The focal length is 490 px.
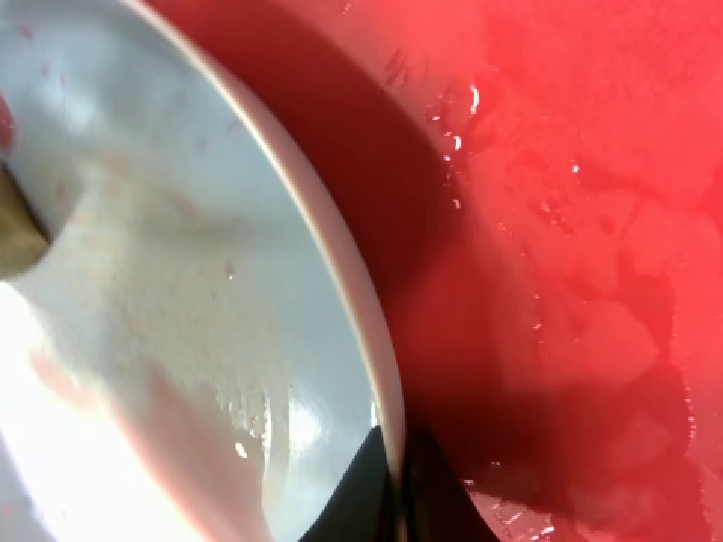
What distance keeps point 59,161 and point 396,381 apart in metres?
0.10

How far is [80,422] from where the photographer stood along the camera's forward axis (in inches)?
5.71

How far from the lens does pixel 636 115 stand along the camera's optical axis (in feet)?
0.20

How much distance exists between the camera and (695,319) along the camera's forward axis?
0.211ft

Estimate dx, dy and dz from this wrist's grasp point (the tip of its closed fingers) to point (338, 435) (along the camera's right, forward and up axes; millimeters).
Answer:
(-12, 5, 1)

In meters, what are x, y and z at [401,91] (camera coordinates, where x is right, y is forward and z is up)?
(0.007, 0.079, 0.029)

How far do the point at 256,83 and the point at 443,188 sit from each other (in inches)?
1.67

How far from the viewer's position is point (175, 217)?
109 millimetres

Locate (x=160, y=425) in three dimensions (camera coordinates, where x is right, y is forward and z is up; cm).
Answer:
(-5.1, 12.8, -3.9)

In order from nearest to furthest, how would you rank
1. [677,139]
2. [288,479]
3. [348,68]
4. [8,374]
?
[677,139]
[348,68]
[288,479]
[8,374]

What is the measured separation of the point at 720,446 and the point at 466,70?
0.220 ft

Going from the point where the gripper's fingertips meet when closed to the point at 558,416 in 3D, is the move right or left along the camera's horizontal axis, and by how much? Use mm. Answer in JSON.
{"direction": "right", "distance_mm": 25}

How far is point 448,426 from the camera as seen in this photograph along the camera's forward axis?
0.289 feet

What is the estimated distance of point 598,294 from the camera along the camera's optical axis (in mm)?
70

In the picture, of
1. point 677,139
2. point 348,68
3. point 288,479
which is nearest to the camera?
point 677,139

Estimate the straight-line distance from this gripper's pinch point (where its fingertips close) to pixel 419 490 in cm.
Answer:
2.7

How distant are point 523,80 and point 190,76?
65 mm

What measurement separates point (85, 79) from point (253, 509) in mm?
106

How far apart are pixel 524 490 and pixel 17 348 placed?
14.8 centimetres

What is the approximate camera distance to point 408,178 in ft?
0.27

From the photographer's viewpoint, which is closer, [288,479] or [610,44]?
[610,44]

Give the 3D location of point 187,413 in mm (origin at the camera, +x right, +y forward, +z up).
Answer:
(-42, 122, -35)

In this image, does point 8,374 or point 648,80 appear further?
point 8,374

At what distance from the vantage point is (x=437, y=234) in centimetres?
8.1

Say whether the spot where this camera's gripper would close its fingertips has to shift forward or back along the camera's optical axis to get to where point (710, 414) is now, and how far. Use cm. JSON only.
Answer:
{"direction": "back", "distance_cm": 2.8}

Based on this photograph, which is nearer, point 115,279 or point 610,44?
point 610,44

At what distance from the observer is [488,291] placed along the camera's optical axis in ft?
0.26
